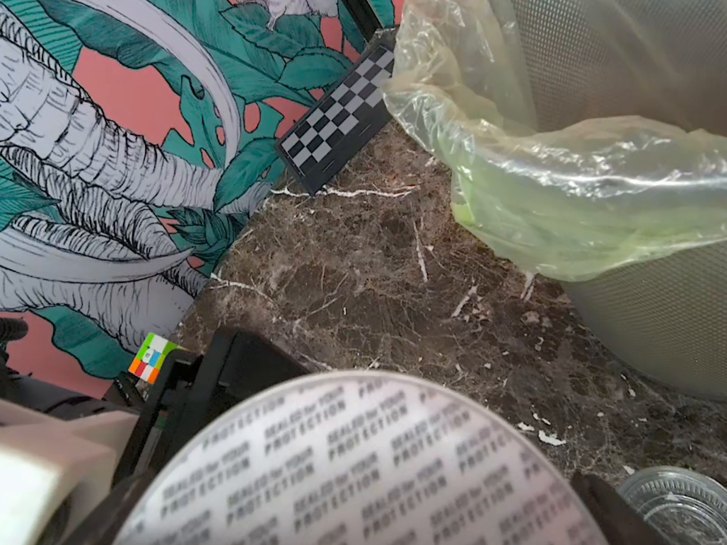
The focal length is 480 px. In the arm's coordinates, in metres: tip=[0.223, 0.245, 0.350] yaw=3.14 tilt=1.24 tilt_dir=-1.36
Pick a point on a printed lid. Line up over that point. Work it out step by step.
Printed lid: at (365, 509)
Spot straight below the gripper: (357, 497)
Gap right in the image ≈ 0.015 m
Gap up in the image ≈ -0.007 m
Image right, in the arm's axes = (cos(yaw), sin(yaw)) = (cos(3.14), sin(3.14)) = (-1.000, 0.002)
Image up, in the arm's axes = (-sin(yaw), cos(yaw)) = (-0.002, -1.000)
Move = gap right × image right + gap up × image up = 0.015 × (-1.000, 0.002) + (-0.007) × (-0.002, -1.000) = (-0.015, 0.007) m
Target = tip + move = (0.223, 0.245) + (-0.015, 0.007) = (0.208, 0.252) m
Distance to move = √((-0.015)² + 0.007²) = 0.017 m
Lined up to begin with (within 0.02 m)? 0.017 < 0.02, so yes
